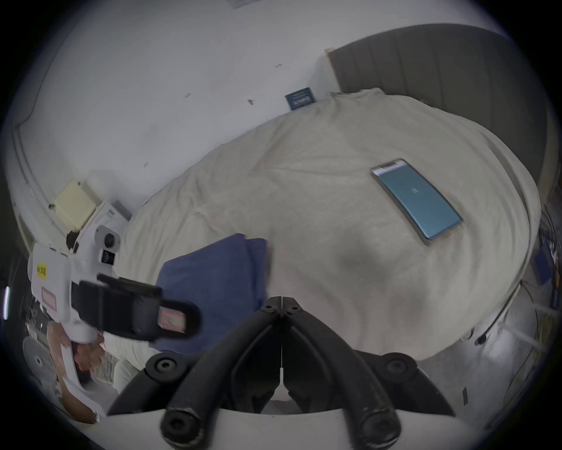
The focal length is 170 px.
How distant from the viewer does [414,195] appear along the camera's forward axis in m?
0.19

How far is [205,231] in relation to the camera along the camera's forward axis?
358mm

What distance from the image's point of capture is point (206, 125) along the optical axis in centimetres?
94.3

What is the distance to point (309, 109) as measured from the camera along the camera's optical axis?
712mm

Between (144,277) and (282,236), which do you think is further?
(144,277)

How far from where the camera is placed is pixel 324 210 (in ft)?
0.85

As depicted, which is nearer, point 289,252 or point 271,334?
point 271,334

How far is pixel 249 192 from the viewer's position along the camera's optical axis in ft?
1.18

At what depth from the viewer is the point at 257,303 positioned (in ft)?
0.61

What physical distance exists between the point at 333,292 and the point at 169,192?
39.44 inches

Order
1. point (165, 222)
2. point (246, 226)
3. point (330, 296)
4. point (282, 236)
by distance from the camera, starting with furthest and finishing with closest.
point (165, 222) > point (246, 226) > point (282, 236) > point (330, 296)

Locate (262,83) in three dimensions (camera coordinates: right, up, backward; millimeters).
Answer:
(-121, 908, -810)

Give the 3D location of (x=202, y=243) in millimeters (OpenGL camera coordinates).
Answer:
(-171, -39, -337)

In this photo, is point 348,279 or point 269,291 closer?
point 348,279

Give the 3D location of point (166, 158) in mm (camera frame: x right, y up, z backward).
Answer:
(-896, 519, -1040)

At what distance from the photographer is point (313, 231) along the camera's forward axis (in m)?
0.24

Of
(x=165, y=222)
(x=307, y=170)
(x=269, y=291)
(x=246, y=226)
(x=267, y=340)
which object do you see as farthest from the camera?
(x=165, y=222)

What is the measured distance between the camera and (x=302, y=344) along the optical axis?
0.06 meters

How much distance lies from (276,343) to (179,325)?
0.268 feet

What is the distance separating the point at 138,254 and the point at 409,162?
83.6 cm

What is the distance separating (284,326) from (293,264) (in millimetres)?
140

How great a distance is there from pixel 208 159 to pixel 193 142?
341 mm

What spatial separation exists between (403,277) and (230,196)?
38.2cm
